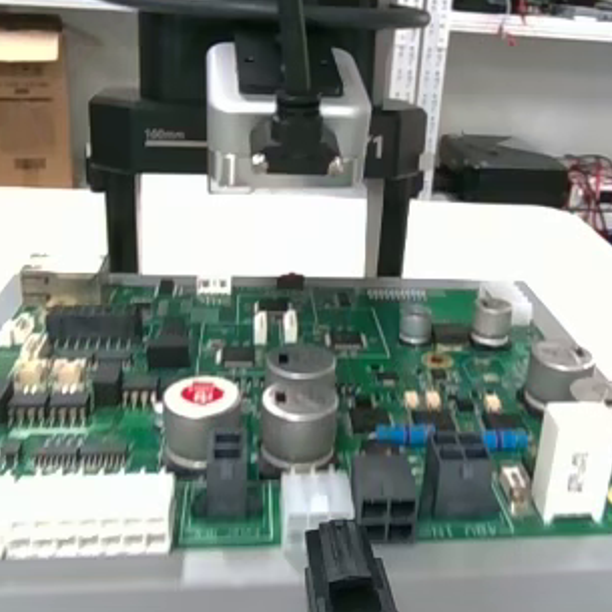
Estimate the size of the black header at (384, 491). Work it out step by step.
Physical span: about 2.0 cm
Edge pixels: (384, 448), (384, 540)
Apparent span = 540 - 448 = 92 px
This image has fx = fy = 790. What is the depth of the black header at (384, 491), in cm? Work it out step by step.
Distance from the camera = focal length * physical span / apparent span = 790 * 2.0 / 92 = 17.2 cm
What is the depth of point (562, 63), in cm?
286.4
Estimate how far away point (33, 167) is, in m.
2.392
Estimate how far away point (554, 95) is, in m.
2.913
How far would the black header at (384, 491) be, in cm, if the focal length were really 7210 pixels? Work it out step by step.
Distance from the camera = focal length * physical span / apparent span = 7210 * 2.0 / 92 = 156.7 cm
